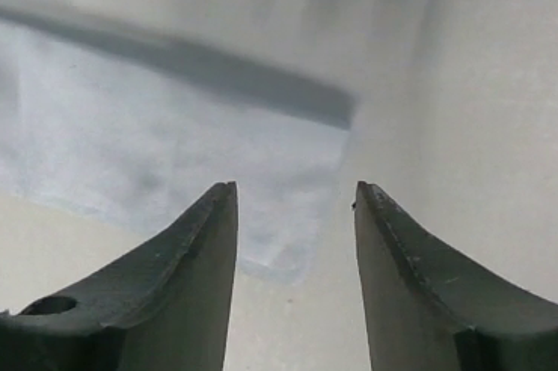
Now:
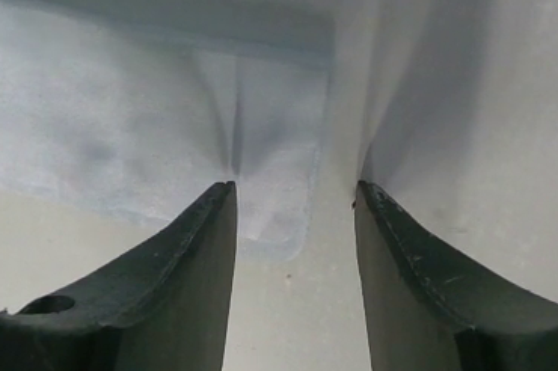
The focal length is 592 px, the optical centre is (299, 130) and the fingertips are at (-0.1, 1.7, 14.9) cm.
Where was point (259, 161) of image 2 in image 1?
[280, 199]
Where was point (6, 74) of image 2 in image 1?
[87, 112]
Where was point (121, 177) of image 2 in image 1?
[164, 204]
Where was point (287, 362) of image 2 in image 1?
out of view
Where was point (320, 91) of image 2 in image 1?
[338, 148]
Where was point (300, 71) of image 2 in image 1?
[324, 129]
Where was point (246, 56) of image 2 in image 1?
[283, 114]
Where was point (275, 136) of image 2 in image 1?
[295, 180]
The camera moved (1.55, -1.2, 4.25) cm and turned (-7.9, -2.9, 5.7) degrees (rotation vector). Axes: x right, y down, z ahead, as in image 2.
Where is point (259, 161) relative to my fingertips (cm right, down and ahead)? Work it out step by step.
Match in image 1: (280, 199)
Lens distortion: small
With the camera's turn undone = (280, 199) rotated by (7.9, 2.9, -5.7) degrees = (313, 117)
Shift in x = 313 - 259 = 54 px
Pixels from centre = 313 - 299 = 14 px
Depth = (focal length * move right - pixels from centre * move ahead) / shift = (592 * 1.55 - 14 * 4.25) / 54 = (917.6 - 59.5) / 54 = 858.1 / 54 = 15.9 cm
Right of the camera = (x - centre x) * depth / focal length = (259 - 299) * 15.9 / 592 = -1.1 cm
Down from the camera = (y - centre y) * depth / focal length = (161 - 130) * 15.9 / 592 = 0.8 cm
Offset = (right, down, depth) - fingertips = (-1.1, 0.8, 15.9) - (-0.1, 1.7, 14.9) = (-1.0, -0.9, 1.0) cm
Between the fingers? maybe
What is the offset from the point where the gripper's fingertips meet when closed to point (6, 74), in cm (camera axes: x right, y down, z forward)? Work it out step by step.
Match in image 1: (87, 112)
Lens distortion: small
With the camera's turn undone = (87, 112) rotated by (7.9, 2.9, -5.7) degrees = (113, 50)
Shift in x = 113 - 6 = 107 px
Pixels from centre = 113 - 299 = -186 px
Depth = (focal length * move right - pixels from centre * move ahead) / shift = (592 * 1.55 - (-186) * 4.25) / 107 = (917.6 - (-790.5)) / 107 = 1708.1 / 107 = 16.0 cm
Right of the camera = (x - centre x) * depth / focal length = (6 - 299) * 16.0 / 592 = -7.9 cm
Down from the camera = (y - centre y) * depth / focal length = (74 - 130) * 16.0 / 592 = -1.5 cm
Offset = (right, down, depth) - fingertips = (-7.9, -1.5, 16.0) - (-0.1, 1.7, 14.9) = (-7.8, -3.2, 1.1) cm
Between the fingers? no
